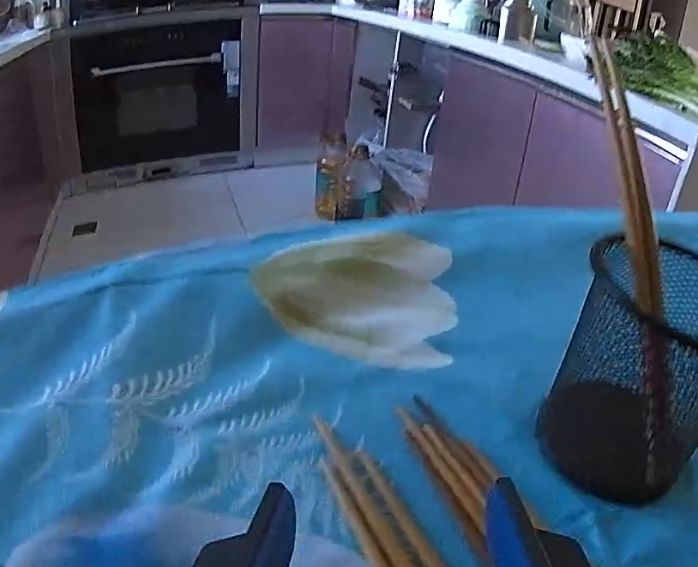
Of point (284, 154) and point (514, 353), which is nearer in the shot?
point (514, 353)

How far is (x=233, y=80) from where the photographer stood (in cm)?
220.1

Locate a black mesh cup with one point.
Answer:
(658, 372)

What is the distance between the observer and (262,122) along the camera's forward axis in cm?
237.4

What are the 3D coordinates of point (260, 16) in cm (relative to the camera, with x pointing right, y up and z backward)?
(-39.9, 117.5, -208.5)

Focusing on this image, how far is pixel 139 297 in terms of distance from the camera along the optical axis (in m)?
0.298

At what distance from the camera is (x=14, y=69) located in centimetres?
143.1

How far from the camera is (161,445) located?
226 mm

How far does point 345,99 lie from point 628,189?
85.68 inches

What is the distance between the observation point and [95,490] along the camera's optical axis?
201mm

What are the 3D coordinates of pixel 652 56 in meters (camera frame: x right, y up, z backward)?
(0.556, 0.457, -0.820)

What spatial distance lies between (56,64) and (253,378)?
88.15 inches

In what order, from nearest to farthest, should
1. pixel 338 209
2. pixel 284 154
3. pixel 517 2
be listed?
1. pixel 517 2
2. pixel 338 209
3. pixel 284 154

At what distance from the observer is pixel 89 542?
17.9 centimetres

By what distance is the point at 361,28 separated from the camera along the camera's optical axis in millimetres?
1991

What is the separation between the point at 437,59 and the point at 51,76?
157.7cm

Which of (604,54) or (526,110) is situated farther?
(526,110)

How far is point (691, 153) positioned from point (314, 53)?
190.4 cm
